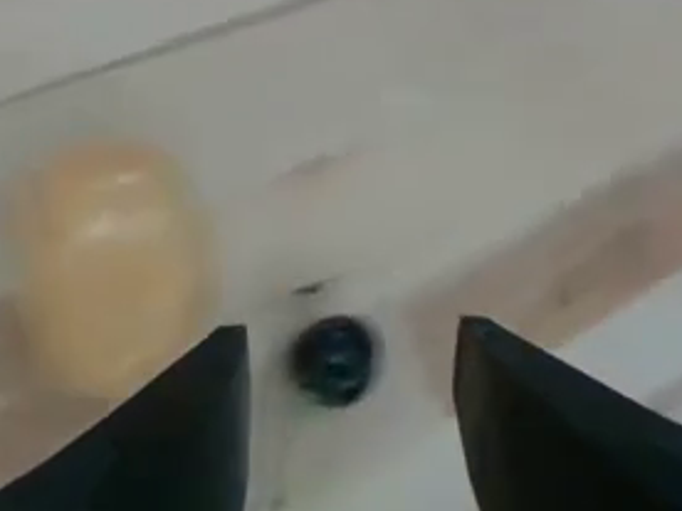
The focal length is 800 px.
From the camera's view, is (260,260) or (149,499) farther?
(260,260)

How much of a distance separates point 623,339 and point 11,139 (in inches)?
8.28

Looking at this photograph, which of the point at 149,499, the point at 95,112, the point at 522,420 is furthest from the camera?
the point at 95,112

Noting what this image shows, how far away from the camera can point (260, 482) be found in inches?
8.79

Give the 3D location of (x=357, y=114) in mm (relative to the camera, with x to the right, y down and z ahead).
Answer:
(4, -41, 235)

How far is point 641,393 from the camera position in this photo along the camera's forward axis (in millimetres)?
291

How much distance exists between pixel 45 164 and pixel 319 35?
0.09 meters

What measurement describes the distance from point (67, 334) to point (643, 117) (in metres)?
0.21

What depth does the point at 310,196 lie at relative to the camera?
0.749ft

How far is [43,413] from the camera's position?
0.639ft

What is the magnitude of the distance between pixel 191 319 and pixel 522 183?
0.13 m

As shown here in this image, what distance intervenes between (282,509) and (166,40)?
13.3cm

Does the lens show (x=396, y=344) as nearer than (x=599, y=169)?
Yes

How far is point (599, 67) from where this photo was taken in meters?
0.28

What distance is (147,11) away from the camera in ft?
0.67

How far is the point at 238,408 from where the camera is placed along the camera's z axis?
0.292 feet

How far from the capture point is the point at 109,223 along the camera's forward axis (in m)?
0.17

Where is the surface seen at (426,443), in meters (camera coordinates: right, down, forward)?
(0.025, 0.057, 0.248)

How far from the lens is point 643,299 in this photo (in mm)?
290

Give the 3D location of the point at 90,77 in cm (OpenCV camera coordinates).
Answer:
(-6.4, -4.5, 19.8)

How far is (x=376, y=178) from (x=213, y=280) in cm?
5.8

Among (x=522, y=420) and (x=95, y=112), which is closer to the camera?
(x=522, y=420)

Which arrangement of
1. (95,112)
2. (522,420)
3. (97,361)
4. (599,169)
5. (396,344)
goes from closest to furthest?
(522,420)
(97,361)
(95,112)
(396,344)
(599,169)
